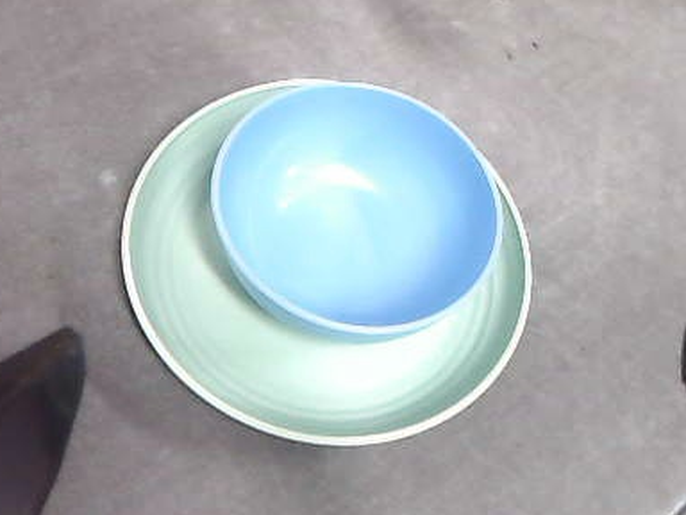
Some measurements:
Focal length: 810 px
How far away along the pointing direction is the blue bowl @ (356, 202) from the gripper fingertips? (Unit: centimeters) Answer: about 29.0 cm
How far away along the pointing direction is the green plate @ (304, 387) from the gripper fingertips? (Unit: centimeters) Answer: about 20.7 cm
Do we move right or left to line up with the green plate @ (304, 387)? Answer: left
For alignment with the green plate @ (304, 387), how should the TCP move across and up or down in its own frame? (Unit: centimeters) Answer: 3.9 cm left, 16.2 cm down
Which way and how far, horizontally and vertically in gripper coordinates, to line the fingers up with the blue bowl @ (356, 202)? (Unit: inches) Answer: 0.7 in left, 4.2 in down
